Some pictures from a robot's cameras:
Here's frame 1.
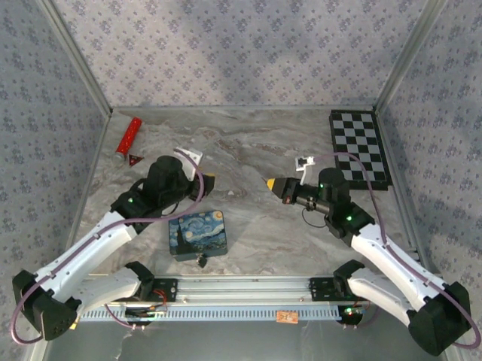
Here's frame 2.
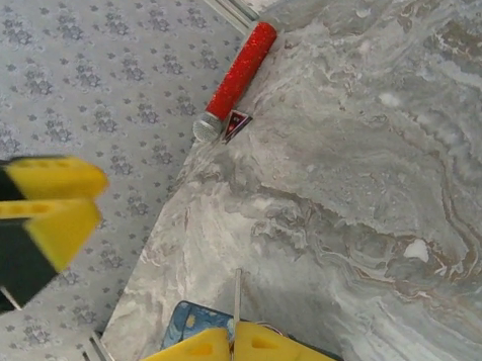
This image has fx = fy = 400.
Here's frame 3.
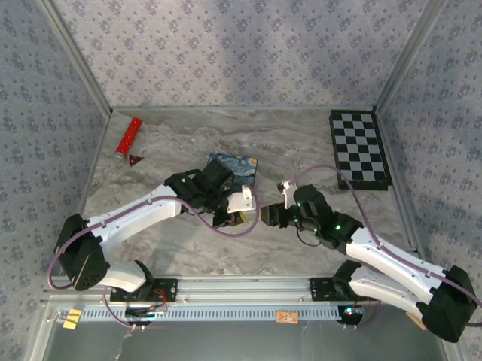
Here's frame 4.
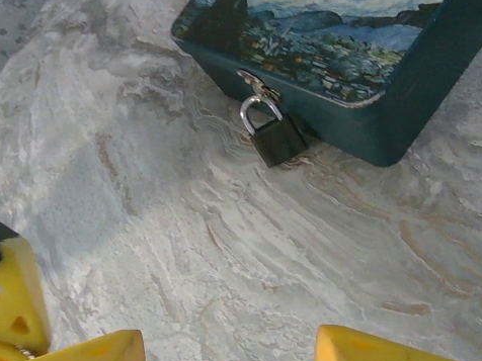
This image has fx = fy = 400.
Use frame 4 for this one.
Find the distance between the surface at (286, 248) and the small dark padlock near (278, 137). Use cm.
around 7.5 centimetres
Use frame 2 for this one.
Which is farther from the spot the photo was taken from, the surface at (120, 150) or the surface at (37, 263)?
the surface at (120, 150)
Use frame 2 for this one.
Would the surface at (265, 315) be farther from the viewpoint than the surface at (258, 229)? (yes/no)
no
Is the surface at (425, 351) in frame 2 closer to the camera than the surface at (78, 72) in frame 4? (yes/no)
yes
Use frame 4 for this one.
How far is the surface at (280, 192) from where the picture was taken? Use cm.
around 28.0 centimetres
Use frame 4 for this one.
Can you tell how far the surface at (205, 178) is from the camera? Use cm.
around 31.7 centimetres
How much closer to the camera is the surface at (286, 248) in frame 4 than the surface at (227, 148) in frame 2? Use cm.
40.4 centimetres
